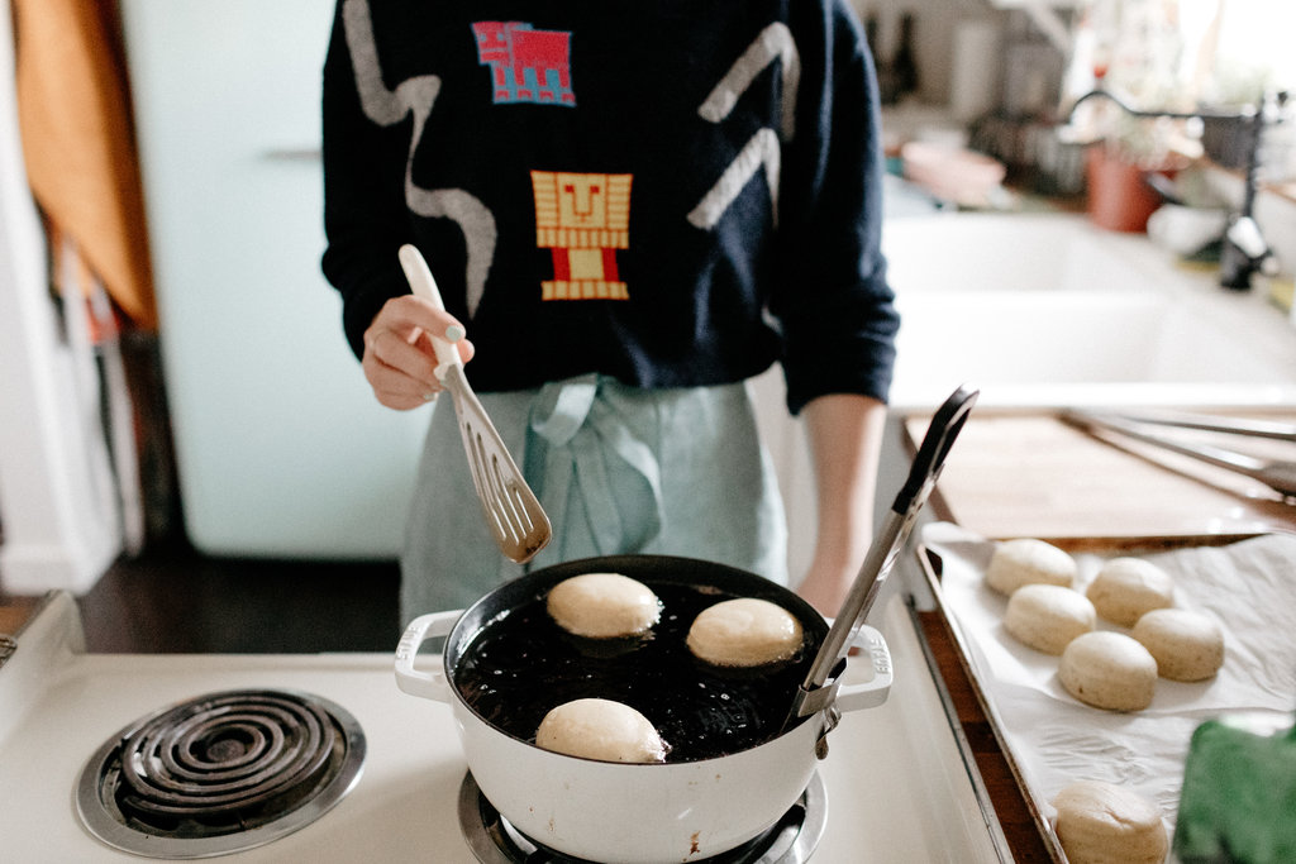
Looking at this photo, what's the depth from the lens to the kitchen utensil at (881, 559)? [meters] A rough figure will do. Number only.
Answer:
0.9
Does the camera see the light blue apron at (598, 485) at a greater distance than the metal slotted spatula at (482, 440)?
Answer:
Yes
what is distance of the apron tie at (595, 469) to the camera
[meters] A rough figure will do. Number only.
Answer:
1.4
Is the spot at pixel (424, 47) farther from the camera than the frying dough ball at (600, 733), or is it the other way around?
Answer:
spot at pixel (424, 47)
